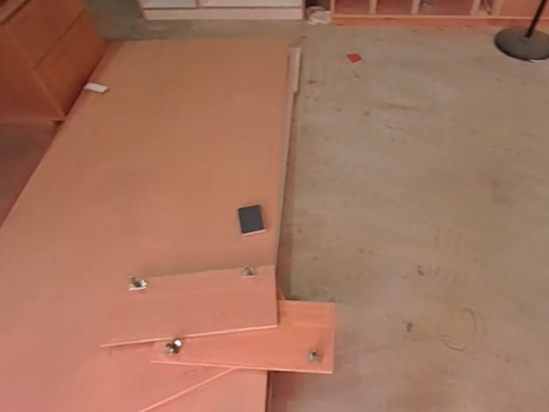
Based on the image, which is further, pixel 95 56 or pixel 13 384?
pixel 95 56

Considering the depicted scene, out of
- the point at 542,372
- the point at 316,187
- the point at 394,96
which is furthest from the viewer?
the point at 394,96

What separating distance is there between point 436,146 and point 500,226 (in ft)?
1.861

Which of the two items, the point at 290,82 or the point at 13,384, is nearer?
the point at 13,384

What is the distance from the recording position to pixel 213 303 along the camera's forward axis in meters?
1.449

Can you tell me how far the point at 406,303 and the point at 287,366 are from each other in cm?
55.6

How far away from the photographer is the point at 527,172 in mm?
1895

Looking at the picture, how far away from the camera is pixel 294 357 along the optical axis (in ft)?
4.280

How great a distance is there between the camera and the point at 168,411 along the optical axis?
129.2 cm

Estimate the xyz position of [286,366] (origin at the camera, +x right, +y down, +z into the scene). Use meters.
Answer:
(0.043, 0.532, 1.290)

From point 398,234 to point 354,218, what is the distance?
8.25 inches

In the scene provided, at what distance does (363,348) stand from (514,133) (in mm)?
1520

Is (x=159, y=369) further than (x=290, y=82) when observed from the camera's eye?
No

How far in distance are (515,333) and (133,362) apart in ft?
4.581

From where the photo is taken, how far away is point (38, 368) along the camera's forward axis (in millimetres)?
1362

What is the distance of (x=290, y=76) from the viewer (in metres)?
2.483

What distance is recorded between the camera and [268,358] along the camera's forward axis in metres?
1.318

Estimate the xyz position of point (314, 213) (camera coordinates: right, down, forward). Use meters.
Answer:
(0.189, 0.034, 1.816)

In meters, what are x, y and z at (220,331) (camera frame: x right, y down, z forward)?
(-0.185, 0.439, 1.383)

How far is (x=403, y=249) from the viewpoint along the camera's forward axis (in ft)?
5.485

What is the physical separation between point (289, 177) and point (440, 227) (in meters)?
0.770

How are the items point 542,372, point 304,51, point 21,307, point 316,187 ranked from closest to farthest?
point 542,372, point 21,307, point 316,187, point 304,51

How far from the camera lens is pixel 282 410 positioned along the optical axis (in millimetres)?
1325
